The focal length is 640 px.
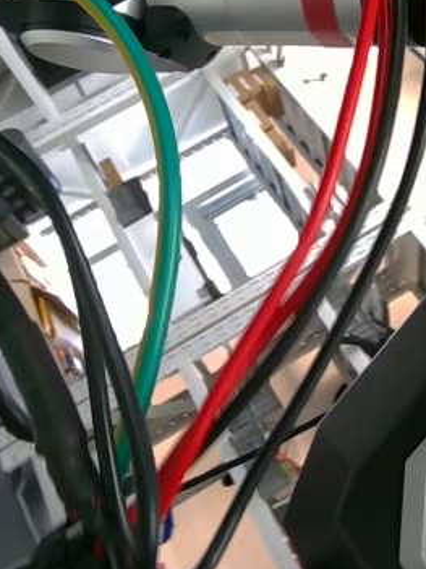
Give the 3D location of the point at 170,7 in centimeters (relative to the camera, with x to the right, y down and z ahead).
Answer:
(-2.7, -17.6, 39.9)

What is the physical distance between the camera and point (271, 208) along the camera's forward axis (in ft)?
13.354

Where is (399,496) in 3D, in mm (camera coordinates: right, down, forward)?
(58, 66, 195)

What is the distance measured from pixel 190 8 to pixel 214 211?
12.277 ft

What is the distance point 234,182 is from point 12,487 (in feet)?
7.424

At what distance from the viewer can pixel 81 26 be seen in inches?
15.50

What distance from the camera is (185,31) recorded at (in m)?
0.406

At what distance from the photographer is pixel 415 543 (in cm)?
17.8

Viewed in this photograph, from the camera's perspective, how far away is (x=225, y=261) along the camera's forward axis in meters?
3.974

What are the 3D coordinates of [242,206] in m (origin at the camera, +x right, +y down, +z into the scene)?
(0.193, -0.508, 4.113)

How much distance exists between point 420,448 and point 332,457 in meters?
0.040

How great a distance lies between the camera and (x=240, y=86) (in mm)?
3968

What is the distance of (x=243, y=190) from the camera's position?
4096mm

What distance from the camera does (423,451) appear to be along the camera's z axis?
188 mm

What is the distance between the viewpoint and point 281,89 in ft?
12.600
